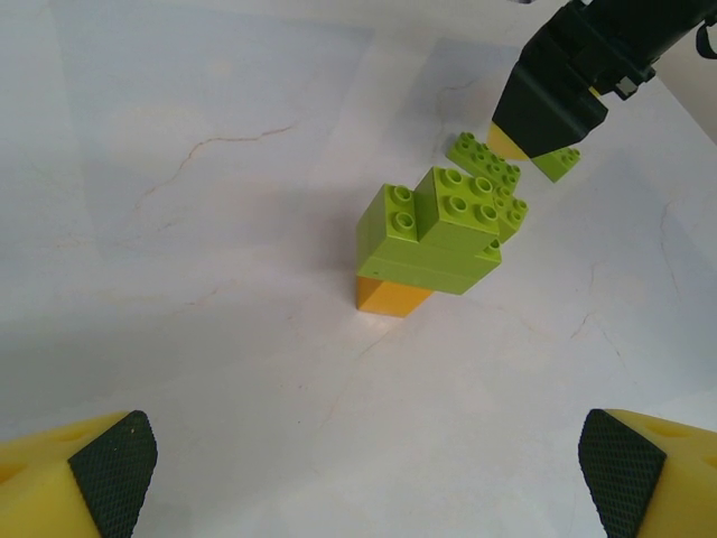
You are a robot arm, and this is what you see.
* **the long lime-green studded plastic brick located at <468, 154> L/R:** Right
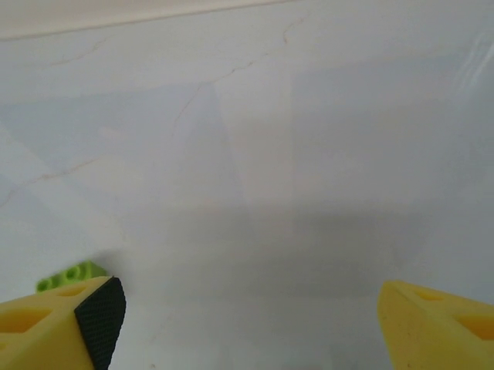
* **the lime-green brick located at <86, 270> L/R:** Left
